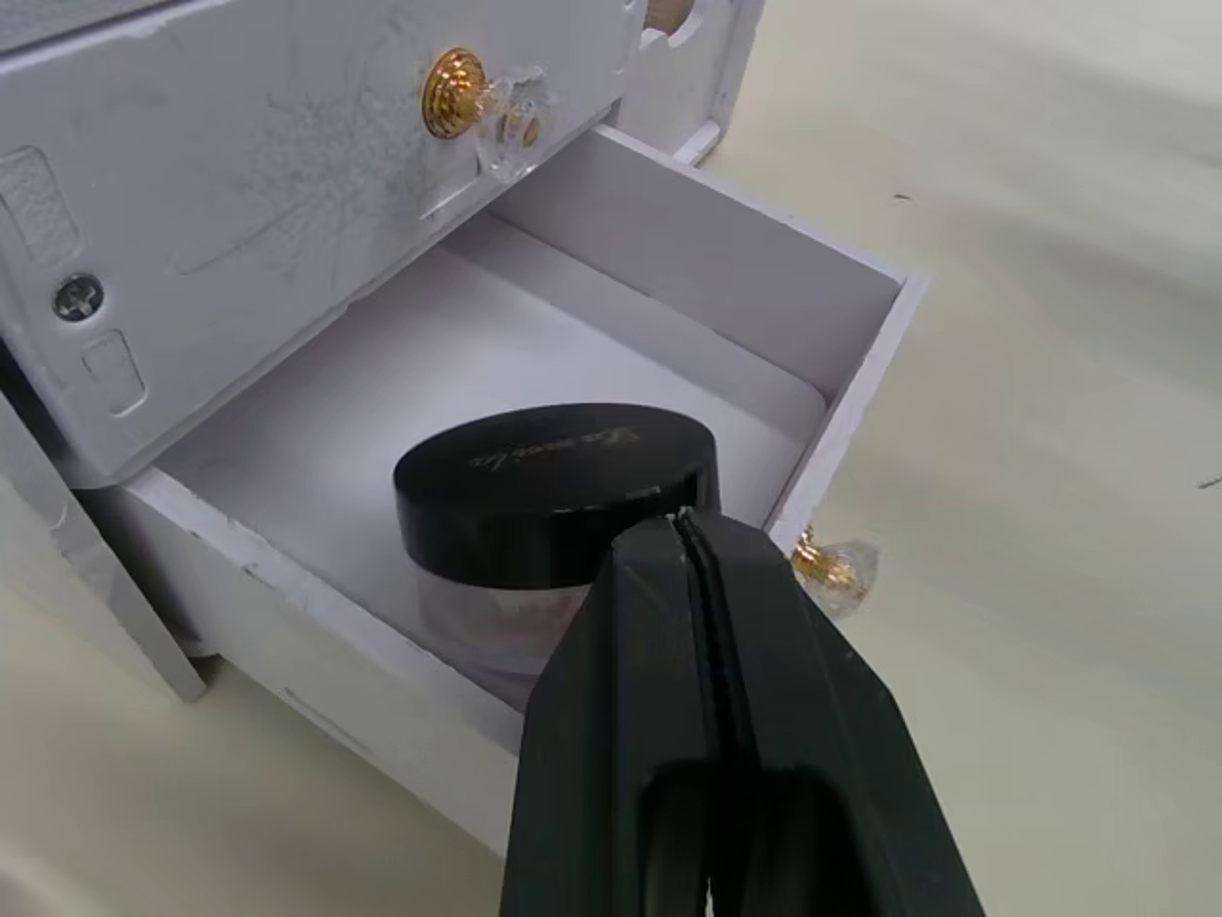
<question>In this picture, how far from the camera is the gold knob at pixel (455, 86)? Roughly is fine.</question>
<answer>approximately 5 inches</answer>
